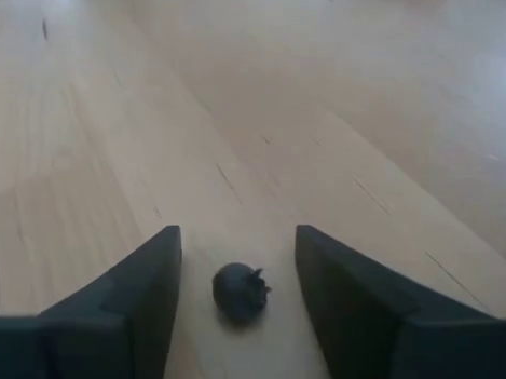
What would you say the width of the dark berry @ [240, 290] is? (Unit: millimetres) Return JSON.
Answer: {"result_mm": 15}
